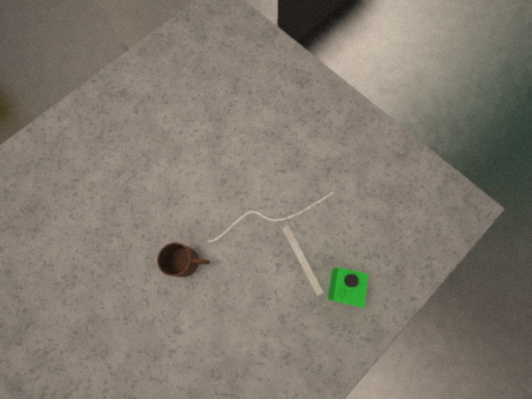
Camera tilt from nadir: 16°
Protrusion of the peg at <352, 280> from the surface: 1.7 cm
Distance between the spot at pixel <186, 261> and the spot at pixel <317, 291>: 33.2 cm
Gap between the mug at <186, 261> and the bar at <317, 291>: 19.7 cm
